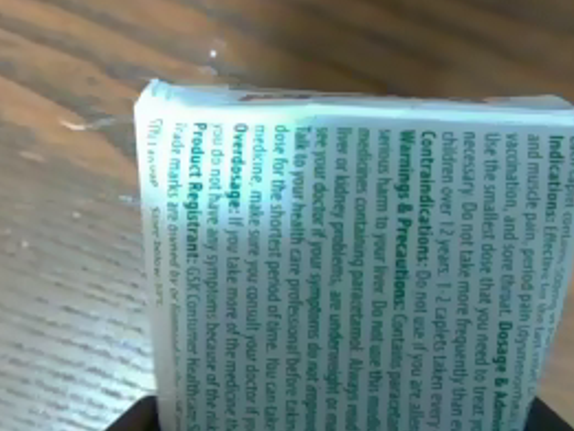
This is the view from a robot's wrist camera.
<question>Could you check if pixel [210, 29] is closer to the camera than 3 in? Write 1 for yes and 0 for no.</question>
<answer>0</answer>
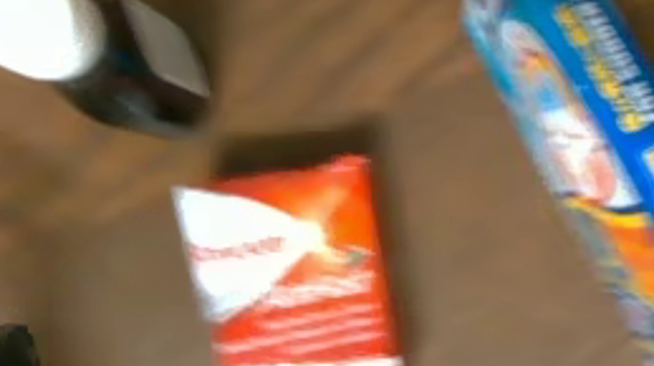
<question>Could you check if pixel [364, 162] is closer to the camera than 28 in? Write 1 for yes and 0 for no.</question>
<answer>1</answer>
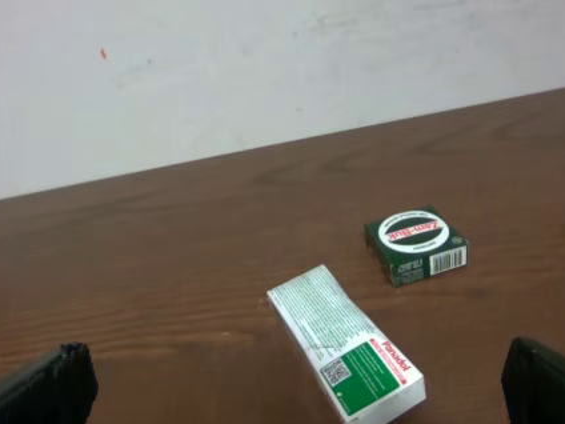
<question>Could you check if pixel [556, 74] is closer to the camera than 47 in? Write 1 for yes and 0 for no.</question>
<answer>1</answer>
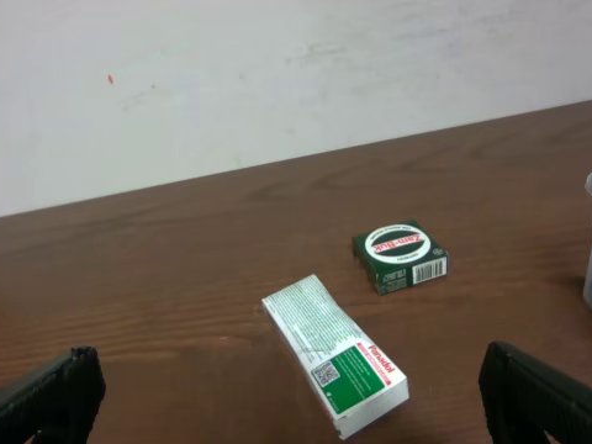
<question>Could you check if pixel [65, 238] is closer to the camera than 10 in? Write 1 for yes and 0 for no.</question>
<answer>0</answer>
